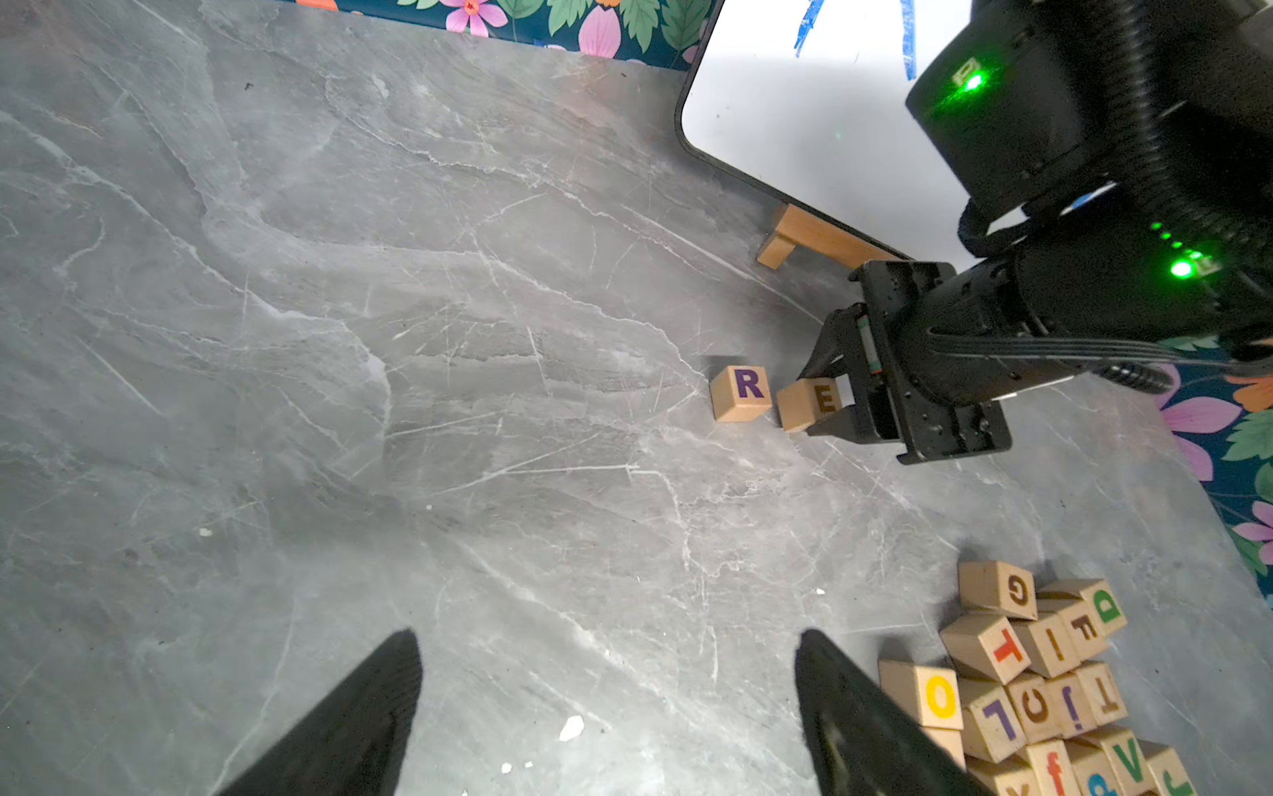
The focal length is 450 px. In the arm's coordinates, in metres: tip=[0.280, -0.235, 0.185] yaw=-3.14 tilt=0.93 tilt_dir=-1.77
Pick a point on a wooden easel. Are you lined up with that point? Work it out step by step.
Wooden easel: pixel (797, 227)
Spot straight below the gripper: (534, 634)
Gap right in the picture ≈ 0.175 m
Gap up in the picture ≈ 0.265 m
Picture right, in the arm's axes = (cos(yaw), sin(yaw)) = (cos(-3.14), sin(-3.14)) = (-1.000, -0.002)
Picture up, in the arm's axes = (-sin(yaw), cos(yaw)) = (0.002, -1.000)
Move = gap right × picture right + gap up × picture up = 0.175 × (-1.000, -0.002) + 0.265 × (0.002, -1.000) = (-0.174, -0.265) m
Goal = tip + move = (0.280, -0.235) + (-0.174, -0.265) = (0.106, -0.500) m
Distance to move = √((-0.174)² + (-0.265)²) = 0.317 m
Lined up (within 0.02 m)? 0.317 ≥ 0.02, so no
